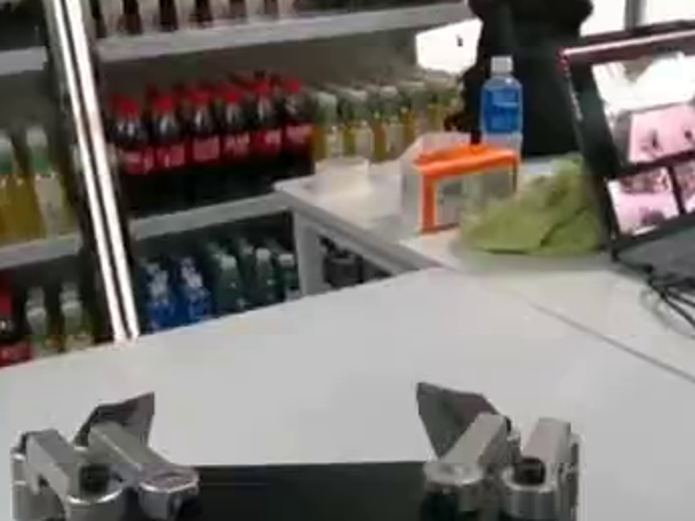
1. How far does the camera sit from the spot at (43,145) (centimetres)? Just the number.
124.3
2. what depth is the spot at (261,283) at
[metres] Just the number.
1.489
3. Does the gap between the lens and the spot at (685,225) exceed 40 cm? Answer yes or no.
Yes
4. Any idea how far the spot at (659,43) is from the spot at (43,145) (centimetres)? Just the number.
105.0
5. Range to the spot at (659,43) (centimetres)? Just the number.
82.8
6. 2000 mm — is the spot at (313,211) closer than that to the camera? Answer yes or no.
Yes
